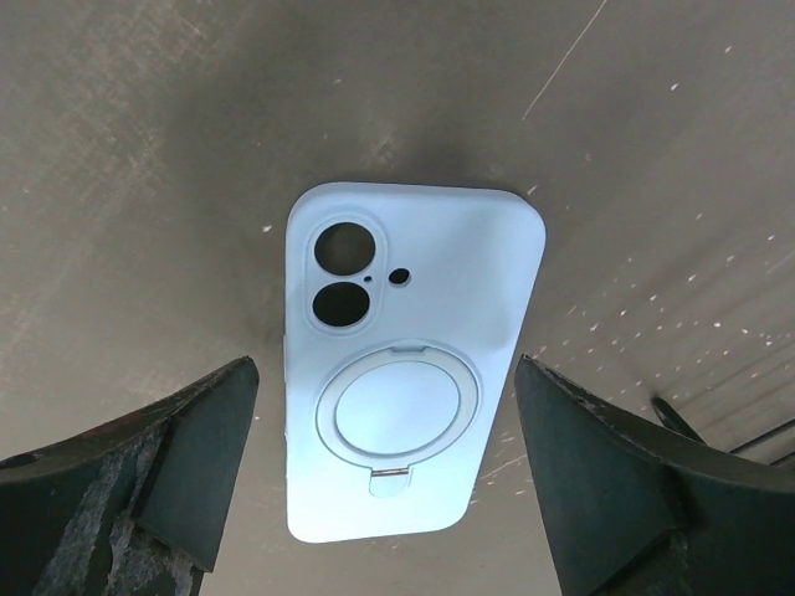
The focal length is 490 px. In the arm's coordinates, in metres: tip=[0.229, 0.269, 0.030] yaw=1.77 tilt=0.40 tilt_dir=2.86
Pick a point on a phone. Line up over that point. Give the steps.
Phone: at (413, 278)
Spot straight below the gripper: (382, 358)
Gap right in the picture ≈ 0.008 m
Gap up in the picture ≈ 0.027 m
Picture right, in the arm's axes = (cos(yaw), sin(yaw)) = (cos(1.77), sin(1.77)) = (-0.198, 0.980)
Picture up, in the arm's axes = (-sin(yaw), cos(yaw)) = (-0.980, -0.198)
Move = gap right * picture right + gap up * picture up = 0.008 * (-0.198, 0.980) + 0.027 * (-0.980, -0.198) = (-0.028, 0.002) m
Target = tip + move = (0.229, 0.269) + (-0.028, 0.002) = (0.201, 0.271) m
Length of the move = sqrt((-0.028)^2 + 0.002^2) = 0.028 m
Lined up to begin with (within 0.02 m)? 0.028 >= 0.02, so no
